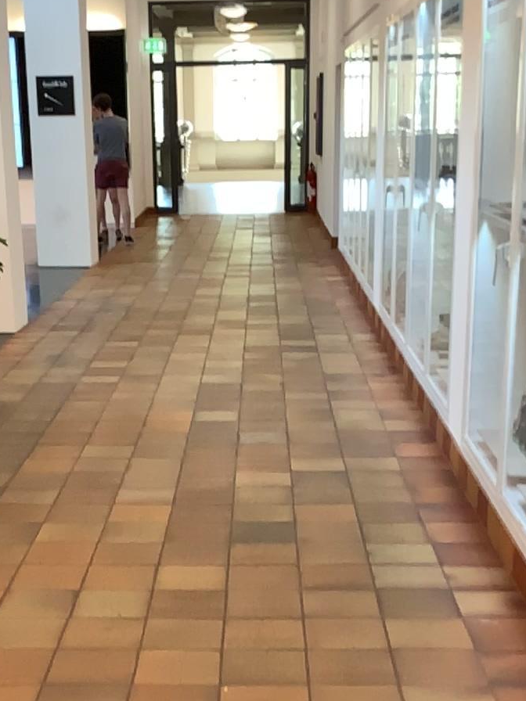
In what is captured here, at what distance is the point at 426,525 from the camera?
15.5 feet

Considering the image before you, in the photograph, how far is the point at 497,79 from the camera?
4.53 metres

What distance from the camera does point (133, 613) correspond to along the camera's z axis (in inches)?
155

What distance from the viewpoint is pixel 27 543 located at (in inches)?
179

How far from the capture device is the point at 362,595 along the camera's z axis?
13.4 ft
